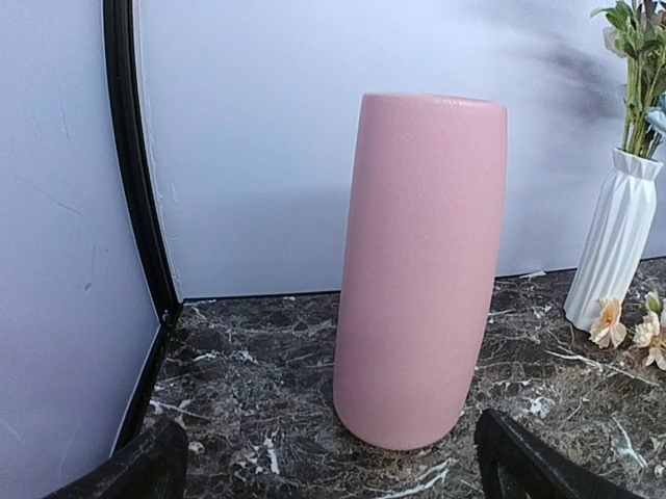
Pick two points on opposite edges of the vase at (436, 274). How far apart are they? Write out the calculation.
True size ≈ 10.1 cm
Endpoints: (343, 266), (493, 280)
Size in the image = √((493 − 343)² + (280 − 266)²) = 151 px
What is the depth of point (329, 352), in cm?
39.2
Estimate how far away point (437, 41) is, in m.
0.382
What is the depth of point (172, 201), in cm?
45.3
